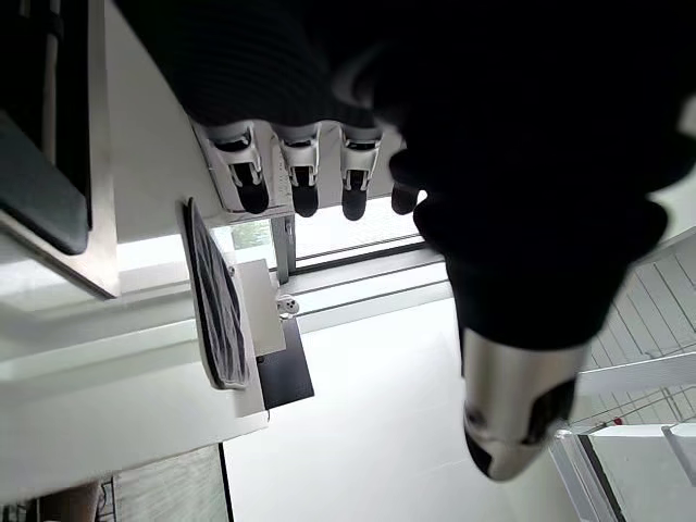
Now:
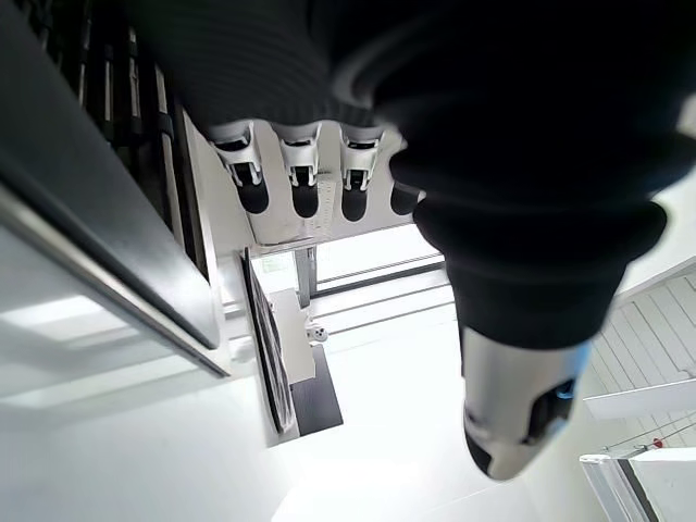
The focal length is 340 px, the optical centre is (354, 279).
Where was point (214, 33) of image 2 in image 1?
on the gripper
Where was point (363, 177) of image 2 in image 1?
on the gripper
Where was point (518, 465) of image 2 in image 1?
on the gripper
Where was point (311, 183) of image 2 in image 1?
on the gripper
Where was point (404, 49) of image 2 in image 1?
on the gripper
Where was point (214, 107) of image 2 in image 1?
on the gripper
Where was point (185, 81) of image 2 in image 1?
on the gripper
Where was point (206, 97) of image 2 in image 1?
on the gripper
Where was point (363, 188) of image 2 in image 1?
on the gripper
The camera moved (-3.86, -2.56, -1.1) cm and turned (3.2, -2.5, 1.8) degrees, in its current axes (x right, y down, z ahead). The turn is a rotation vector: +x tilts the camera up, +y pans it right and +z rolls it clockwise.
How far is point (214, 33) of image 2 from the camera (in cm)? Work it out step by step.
In image 1: it moves with the camera, so can't triangulate
Depth ≈ 6.3 cm
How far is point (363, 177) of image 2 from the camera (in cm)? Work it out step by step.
In image 1: it moves with the camera, so can't triangulate
Depth ≈ 18.0 cm
